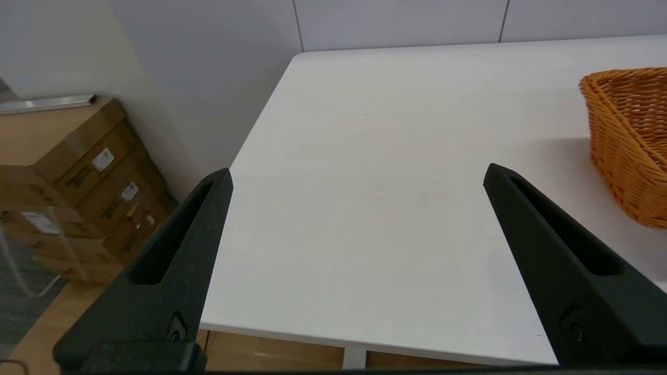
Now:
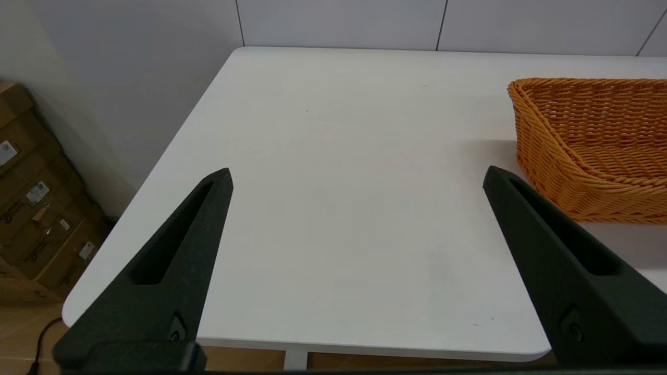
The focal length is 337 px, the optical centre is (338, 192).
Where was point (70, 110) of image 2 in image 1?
[154, 119]
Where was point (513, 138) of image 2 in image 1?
[586, 137]
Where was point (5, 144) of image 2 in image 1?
[105, 151]
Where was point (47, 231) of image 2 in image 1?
[137, 225]
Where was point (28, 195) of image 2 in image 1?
[122, 194]
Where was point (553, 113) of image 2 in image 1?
[636, 107]
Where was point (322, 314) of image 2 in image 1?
[381, 316]
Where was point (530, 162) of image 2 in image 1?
[606, 163]
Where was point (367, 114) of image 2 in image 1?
[425, 115]
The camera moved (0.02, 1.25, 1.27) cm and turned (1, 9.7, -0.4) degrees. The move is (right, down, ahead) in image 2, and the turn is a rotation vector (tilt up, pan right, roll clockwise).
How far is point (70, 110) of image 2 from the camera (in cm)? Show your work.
In image 1: (154, 119)
Lens distortion: small
Without the rotation = (154, 119) rotated by (-1, -9.7, 0.4) degrees = (73, 115)
Disparity in y = 115 - 110 = 5 px, too small to triangulate
Estimated depth ≈ 87.1 cm
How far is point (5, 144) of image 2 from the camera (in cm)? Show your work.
In image 1: (105, 151)
Lens distortion: small
Without the rotation = (105, 151) rotated by (-1, -9.7, 0.4) degrees = (9, 149)
Disparity in y = 149 - 144 = 5 px, too small to triangulate
Estimated depth ≈ 81.7 cm
